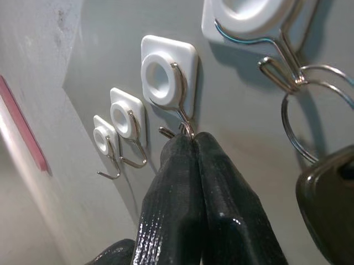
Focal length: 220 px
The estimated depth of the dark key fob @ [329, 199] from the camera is 58 millimeters.
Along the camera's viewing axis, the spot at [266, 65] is 74 millimeters out.
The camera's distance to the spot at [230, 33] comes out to 78 millimeters.
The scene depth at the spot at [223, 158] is 76 millimeters.
